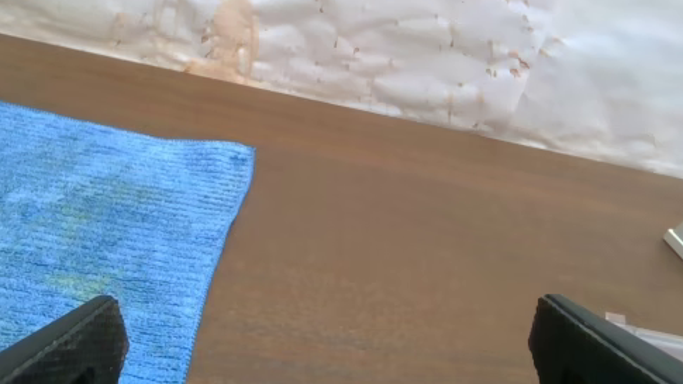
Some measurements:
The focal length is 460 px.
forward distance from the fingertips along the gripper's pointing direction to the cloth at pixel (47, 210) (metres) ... 0.197
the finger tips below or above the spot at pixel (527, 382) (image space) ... above
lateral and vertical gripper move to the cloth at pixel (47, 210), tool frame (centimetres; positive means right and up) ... (-21.3, -11.2)
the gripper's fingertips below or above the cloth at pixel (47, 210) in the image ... below
